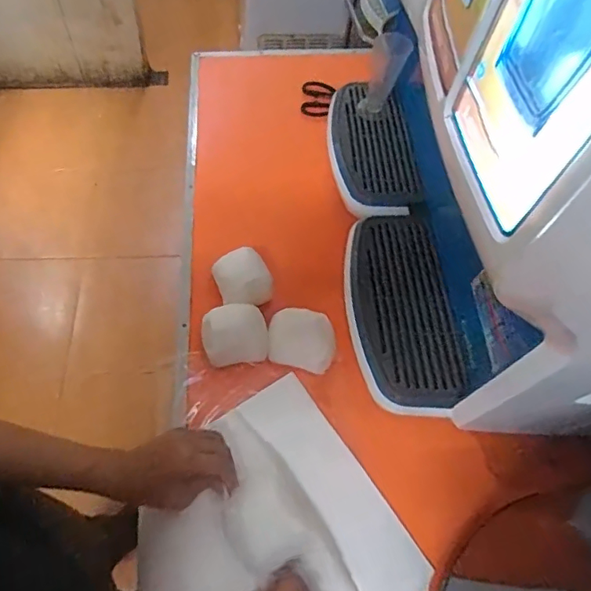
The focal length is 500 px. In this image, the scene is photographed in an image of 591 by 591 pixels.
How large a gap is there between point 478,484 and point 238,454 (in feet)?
0.893

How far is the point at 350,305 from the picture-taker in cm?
64.4

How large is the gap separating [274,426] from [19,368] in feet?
3.975

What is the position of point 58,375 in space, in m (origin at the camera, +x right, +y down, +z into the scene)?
(-0.745, 0.248, 1.515)

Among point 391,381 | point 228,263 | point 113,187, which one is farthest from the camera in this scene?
point 113,187

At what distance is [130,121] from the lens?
1897 millimetres

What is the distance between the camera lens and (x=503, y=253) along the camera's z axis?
314 millimetres

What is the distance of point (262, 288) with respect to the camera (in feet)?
2.228

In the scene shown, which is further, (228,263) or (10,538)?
(228,263)

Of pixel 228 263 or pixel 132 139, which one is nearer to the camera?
pixel 228 263

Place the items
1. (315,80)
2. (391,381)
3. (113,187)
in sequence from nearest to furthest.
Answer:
(391,381) < (315,80) < (113,187)

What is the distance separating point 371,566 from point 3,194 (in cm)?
179.9

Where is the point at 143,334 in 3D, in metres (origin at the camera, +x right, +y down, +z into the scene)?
(-0.486, 0.117, 1.551)

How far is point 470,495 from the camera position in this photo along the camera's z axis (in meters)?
0.635

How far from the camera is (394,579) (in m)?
0.578

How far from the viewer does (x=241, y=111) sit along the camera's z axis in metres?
0.983

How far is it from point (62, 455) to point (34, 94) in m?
1.965

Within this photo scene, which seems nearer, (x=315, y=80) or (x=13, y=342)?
(x=315, y=80)

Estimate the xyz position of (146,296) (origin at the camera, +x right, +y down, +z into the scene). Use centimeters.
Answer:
(-49.4, 0.0, 160.6)

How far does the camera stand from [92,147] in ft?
6.180

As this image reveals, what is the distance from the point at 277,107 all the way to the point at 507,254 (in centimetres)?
74.4

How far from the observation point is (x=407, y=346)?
627 mm

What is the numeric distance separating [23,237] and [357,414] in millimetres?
1507
